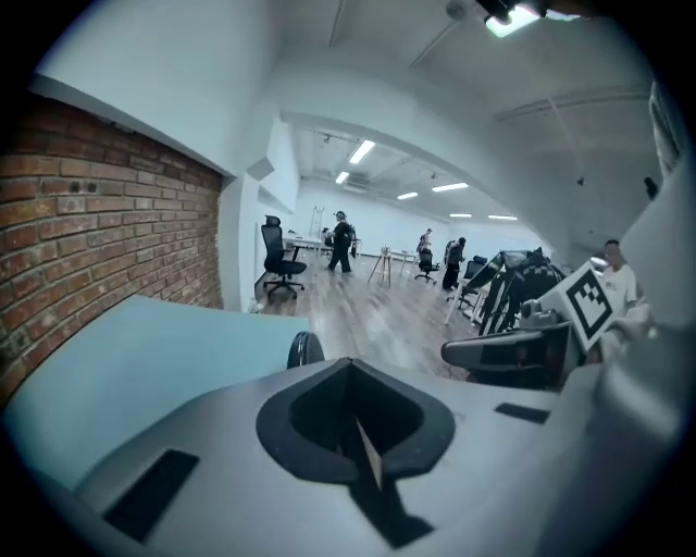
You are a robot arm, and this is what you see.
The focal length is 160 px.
How much distance separates the camera from the spot at pixel 371,336 in meters?
1.80
How much distance separates the camera from the chair near 283,265 in meters?
2.36
How much distance separates the camera from the spot at pixel 283,197 in meters?
3.12
